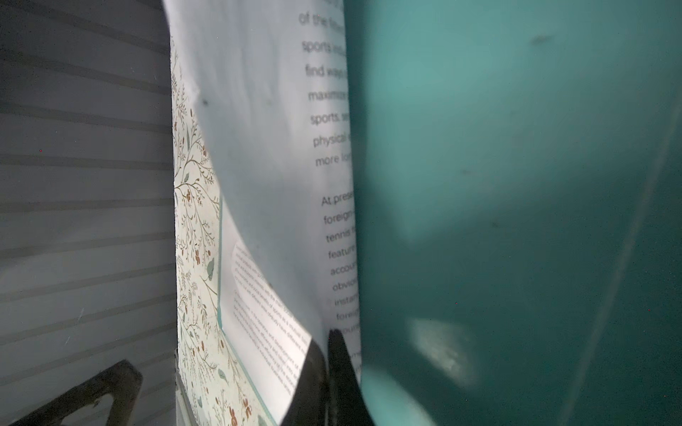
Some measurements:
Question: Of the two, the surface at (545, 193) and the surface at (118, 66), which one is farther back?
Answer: the surface at (118, 66)

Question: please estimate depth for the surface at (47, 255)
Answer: about 32.8 cm

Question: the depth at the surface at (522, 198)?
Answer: about 5.9 cm

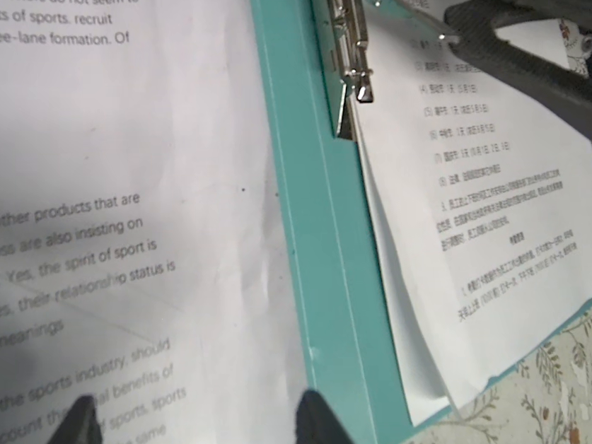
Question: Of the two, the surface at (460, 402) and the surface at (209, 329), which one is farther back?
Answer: the surface at (460, 402)

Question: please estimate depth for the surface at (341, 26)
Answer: about 18.2 cm

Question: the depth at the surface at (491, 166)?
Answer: about 26.4 cm

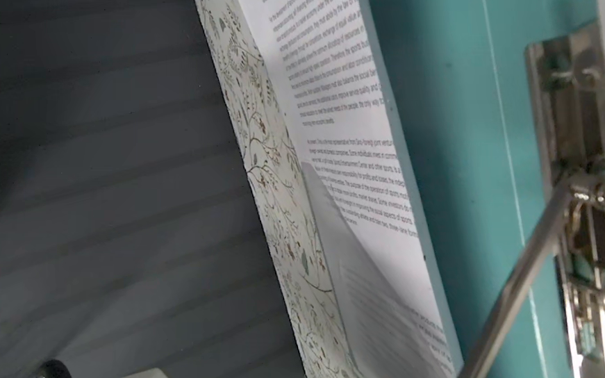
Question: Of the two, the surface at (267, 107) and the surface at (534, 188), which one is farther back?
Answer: the surface at (267, 107)

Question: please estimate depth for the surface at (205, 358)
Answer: about 66.4 cm

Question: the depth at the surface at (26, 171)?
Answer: about 58.2 cm

